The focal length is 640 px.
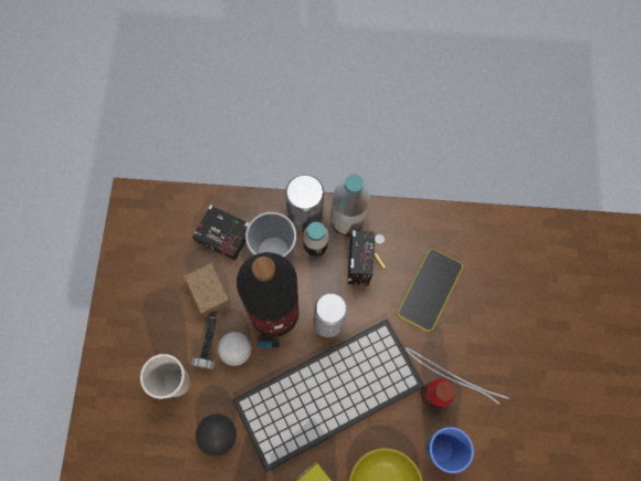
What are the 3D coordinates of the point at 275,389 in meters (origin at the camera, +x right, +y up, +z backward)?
(-0.076, -0.253, -1.078)

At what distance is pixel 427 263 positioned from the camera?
116.0 cm

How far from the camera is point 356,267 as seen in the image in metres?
1.079

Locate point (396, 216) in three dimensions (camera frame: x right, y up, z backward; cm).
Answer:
(14.2, 4.6, -119.5)

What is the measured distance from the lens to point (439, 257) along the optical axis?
116.4 cm

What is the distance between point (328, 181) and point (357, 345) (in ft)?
2.910

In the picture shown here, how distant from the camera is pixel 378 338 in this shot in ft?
3.636

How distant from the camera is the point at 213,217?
115.6 cm

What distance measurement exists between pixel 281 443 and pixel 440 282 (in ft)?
1.296

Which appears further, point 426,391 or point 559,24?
point 559,24

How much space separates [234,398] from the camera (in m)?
1.077

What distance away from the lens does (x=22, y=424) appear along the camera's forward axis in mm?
1687

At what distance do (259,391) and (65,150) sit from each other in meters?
1.204

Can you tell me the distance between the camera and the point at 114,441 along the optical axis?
1.063 metres

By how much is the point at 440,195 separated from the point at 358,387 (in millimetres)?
958

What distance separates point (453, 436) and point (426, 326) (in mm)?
190

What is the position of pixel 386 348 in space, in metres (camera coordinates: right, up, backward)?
(0.114, -0.188, -1.106)

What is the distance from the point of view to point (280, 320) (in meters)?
0.981

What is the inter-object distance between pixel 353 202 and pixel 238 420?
1.365ft
